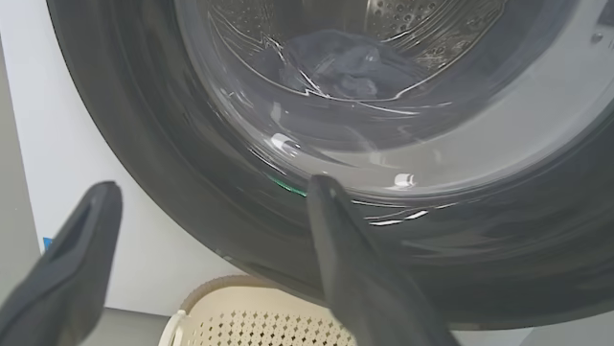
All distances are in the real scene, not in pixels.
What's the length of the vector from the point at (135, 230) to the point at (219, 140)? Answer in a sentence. distance from the point at (135, 230) to the point at (219, 140) is roughly 6.7 inches
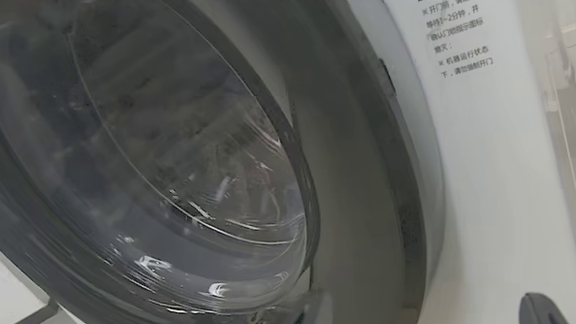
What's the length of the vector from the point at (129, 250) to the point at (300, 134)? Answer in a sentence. distance from the point at (129, 250) to the point at (300, 134) is roughly 11.8 inches
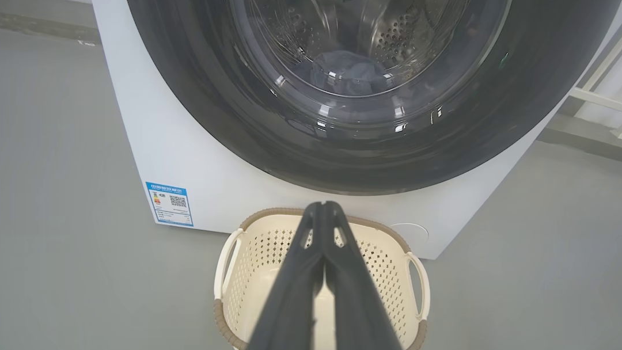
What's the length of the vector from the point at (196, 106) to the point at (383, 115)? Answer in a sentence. distance from the point at (196, 106) to the point at (383, 115) is roughly 9.0 inches
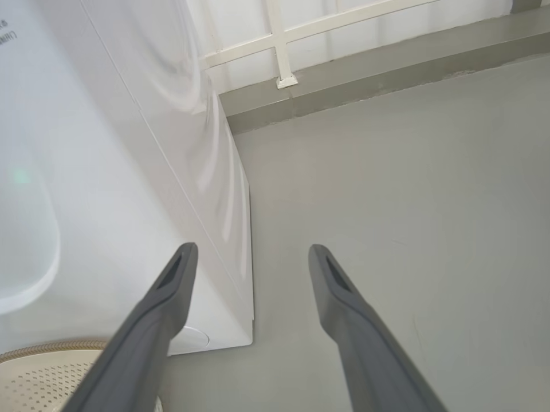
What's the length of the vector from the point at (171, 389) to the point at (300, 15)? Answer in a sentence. distance from the point at (171, 389) to the point at (300, 15) is roughly 38.1 inches
